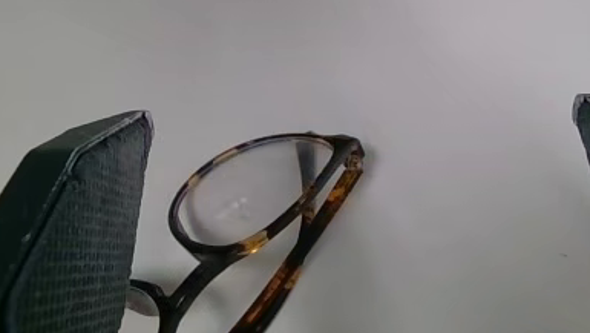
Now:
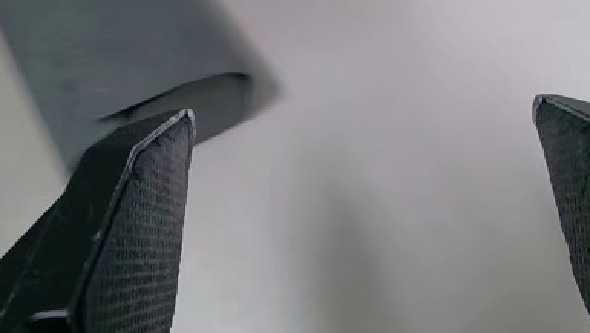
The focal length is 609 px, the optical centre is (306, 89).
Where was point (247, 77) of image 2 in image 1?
moved
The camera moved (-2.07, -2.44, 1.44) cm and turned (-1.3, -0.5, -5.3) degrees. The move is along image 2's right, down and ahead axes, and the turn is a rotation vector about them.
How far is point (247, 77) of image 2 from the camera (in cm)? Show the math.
Match in image 1: it moved, so can't triangulate
Estimated depth ≈ 19.3 cm
